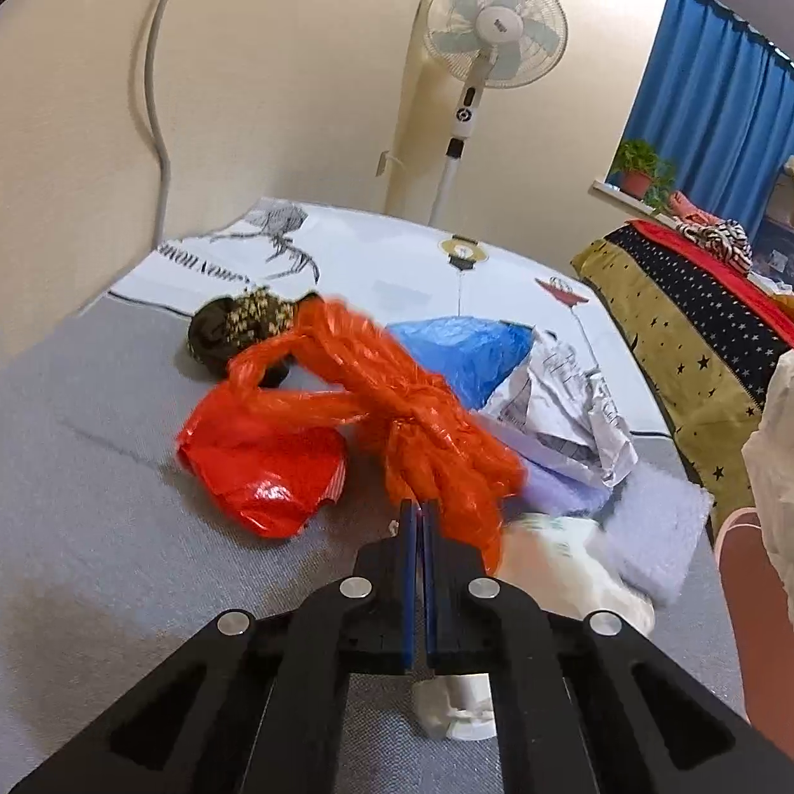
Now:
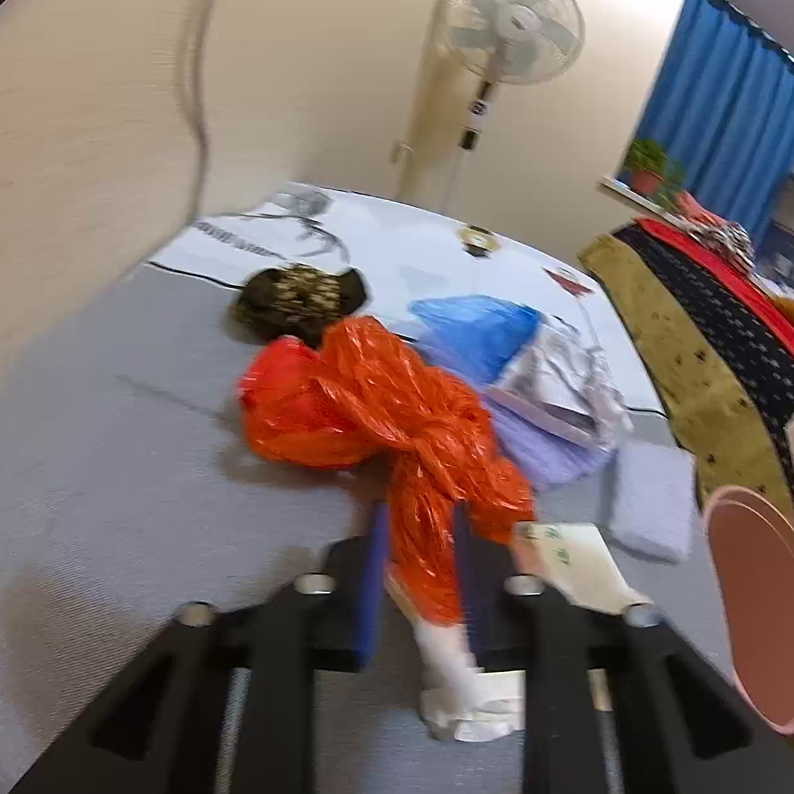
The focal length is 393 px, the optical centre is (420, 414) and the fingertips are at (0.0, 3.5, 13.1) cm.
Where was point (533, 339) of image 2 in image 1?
[523, 359]
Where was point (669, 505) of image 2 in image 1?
[678, 540]
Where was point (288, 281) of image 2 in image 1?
[242, 310]
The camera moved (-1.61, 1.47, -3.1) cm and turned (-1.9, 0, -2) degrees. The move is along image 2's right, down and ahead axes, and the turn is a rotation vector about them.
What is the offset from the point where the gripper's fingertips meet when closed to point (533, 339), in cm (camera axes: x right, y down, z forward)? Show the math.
In image 1: (523, 359)
Lens distortion: too large to triangulate
Depth by eye ≈ 24.6 cm
Right of the camera ≈ 7.4 cm
Down from the camera ≈ -4.9 cm
Offset = (right, down, depth) − fingertips = (7.4, -4.9, 24.6) − (0.0, 3.5, 13.1) = (7.4, -8.4, 11.5) cm
If I closed now, would that point be between the fingertips? no
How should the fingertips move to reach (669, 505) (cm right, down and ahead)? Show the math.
In image 1: (678, 540)
Lens distortion: too large to triangulate
Depth by eye ≈ 21.2 cm
Right of the camera ≈ 16.1 cm
Down from the camera ≈ 5.9 cm
Offset = (right, down, depth) − fingertips = (16.1, 5.9, 21.2) − (0.0, 3.5, 13.1) = (16.1, 2.4, 8.1) cm
If I closed now, would that point be between the fingertips? no
